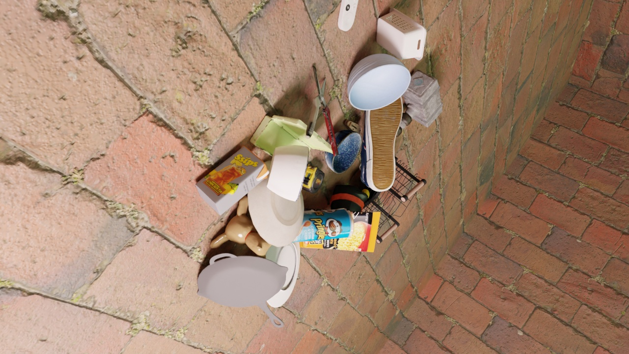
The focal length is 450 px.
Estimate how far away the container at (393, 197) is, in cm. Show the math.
Edge pixels: (424, 178), (376, 242)
True span ≈ 24.2 cm
Span in pixels = sqrt((424 - 376)^2 + (242 - 178)^2) = 80 px
Depth = focal length * true span / span in pixels = 450 * 24.2 / 80 = 136.1 cm
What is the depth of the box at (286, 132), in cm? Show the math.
Edge pixels: (250, 141), (324, 139)
True span ≈ 16.1 cm
Span in pixels = sqrt((324 - 250)^2 + (141 - 139)^2) = 74 px
Depth = focal length * true span / span in pixels = 450 * 16.1 / 74 = 97.9 cm
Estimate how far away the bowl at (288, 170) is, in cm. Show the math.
Edge pixels: (296, 145), (284, 198)
True span ≈ 11.1 cm
Span in pixels = sqrt((296 - 284)^2 + (198 - 145)^2) = 54 px
Depth = focal length * true span / span in pixels = 450 * 11.1 / 54 = 92.5 cm
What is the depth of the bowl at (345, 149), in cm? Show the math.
Edge pixels: (354, 131), (333, 171)
True span ≈ 11.3 cm
Span in pixels = sqrt((354 - 333)^2 + (171 - 131)^2) = 45 px
Depth = focal length * true span / span in pixels = 450 * 11.3 / 45 = 113.0 cm
